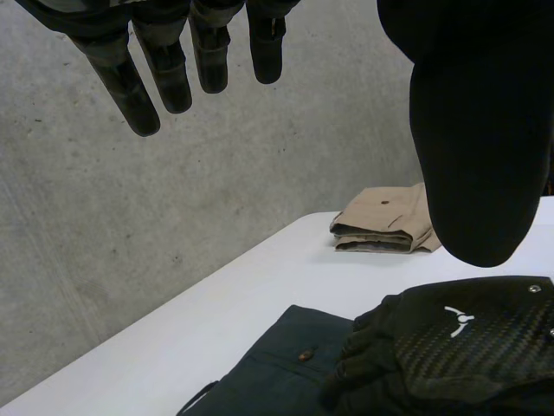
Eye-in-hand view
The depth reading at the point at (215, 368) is 45.2 centimetres.
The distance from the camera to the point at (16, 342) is 57.1 centimetres.
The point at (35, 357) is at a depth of 58.7 centimetres.
